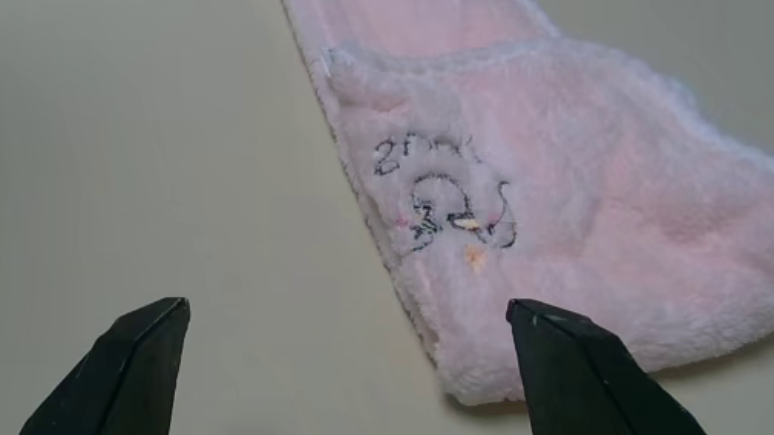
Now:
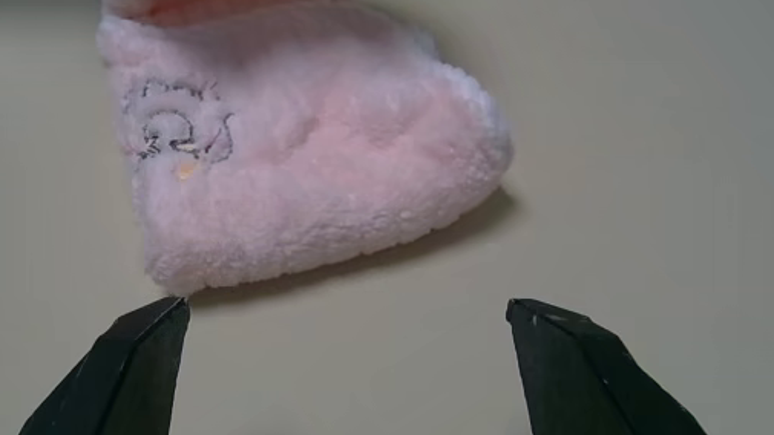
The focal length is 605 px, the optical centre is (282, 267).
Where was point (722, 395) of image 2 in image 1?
out of view
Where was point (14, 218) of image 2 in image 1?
[159, 114]
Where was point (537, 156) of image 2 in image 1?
hidden
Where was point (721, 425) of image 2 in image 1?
out of view
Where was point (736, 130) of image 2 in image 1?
out of view
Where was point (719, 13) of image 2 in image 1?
out of view
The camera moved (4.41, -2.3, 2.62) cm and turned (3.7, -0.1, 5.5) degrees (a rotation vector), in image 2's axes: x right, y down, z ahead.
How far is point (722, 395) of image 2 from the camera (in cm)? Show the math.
Same point in image 1: out of view, so can't triangulate
Depth ~ 16.7 cm
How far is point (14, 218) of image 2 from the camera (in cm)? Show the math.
Same point in image 1: (159, 114)
Lens distortion: small
Corrected for the turn = (159, 114) rotated by (-3.7, 0.1, -5.5) degrees = (150, 167)
Disparity in x = 150 - 14 = 136 px
Pixels from centre = 150 - 282 = -132 px
Depth = (focal length * move right - pixels from centre * move ahead) / disparity = (605 * 4.41 - (-132) * 2.62) / 136 = (2668.05 - (-345.84)) / 136 = 3013.89 / 136 = 22.2 cm
